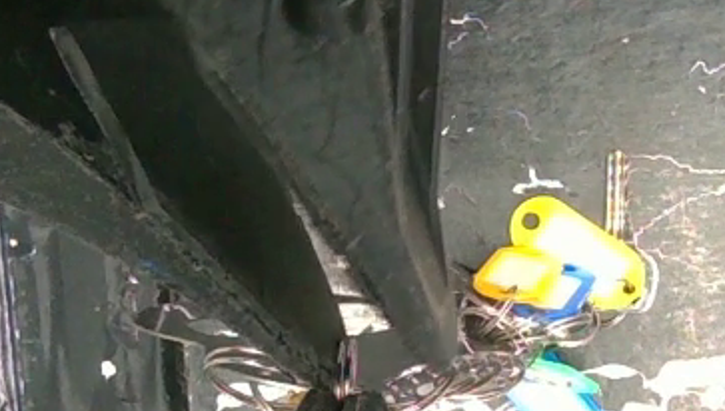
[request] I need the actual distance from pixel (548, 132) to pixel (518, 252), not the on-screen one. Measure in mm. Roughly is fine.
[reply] 42 mm
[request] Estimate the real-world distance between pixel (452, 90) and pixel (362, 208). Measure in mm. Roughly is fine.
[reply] 198 mm
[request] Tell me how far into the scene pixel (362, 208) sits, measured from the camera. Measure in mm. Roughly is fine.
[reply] 109 mm
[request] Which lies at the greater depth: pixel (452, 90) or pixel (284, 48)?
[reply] pixel (452, 90)
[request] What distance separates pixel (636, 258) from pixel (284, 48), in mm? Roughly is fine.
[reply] 218 mm
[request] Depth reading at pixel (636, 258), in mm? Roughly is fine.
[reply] 280 mm
